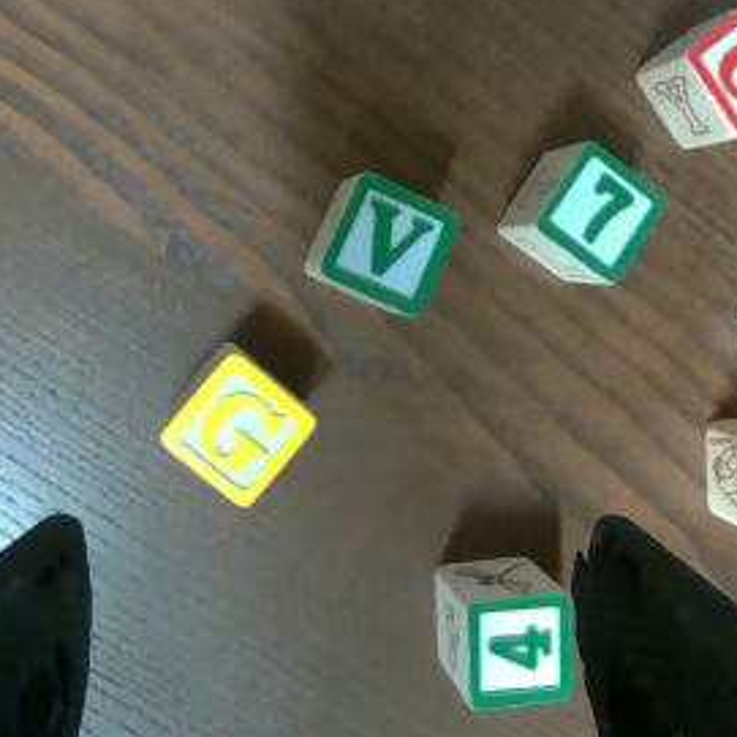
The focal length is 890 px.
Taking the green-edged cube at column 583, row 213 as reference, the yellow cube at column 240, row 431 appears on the left side in the photo.
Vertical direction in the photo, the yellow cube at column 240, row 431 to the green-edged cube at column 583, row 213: up.
